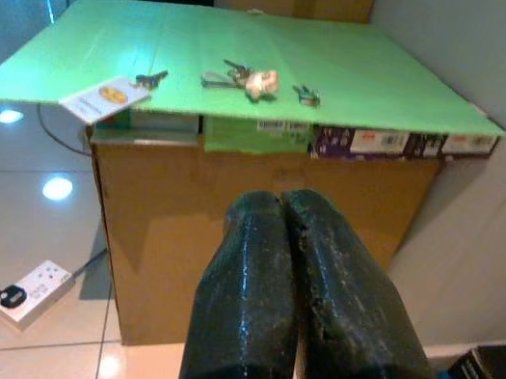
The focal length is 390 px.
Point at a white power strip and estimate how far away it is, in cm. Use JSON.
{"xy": [49, 282], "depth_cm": 83.8}
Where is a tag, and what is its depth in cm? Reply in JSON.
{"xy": [93, 104], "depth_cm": 40.5}
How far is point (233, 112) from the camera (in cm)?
43.5
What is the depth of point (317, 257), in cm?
6.8
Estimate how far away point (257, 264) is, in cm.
6.4
